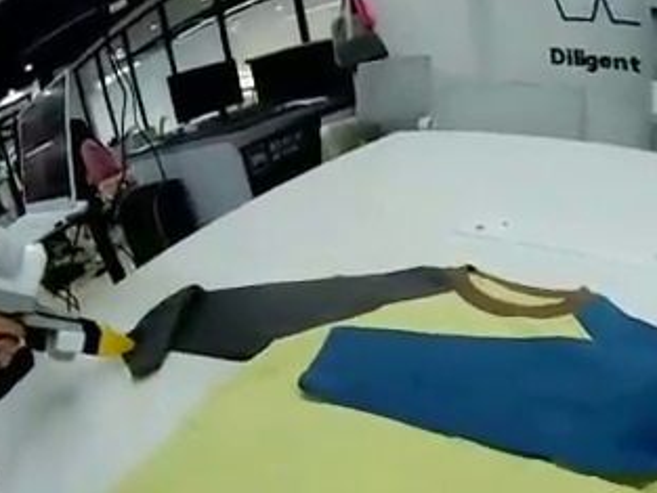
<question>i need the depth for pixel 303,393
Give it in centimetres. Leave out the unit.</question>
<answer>33.3</answer>
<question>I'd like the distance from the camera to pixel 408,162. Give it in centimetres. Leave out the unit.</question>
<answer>90.3</answer>
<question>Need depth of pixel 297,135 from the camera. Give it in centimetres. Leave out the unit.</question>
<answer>250.6</answer>
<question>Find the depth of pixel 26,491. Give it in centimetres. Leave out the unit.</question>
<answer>29.1</answer>
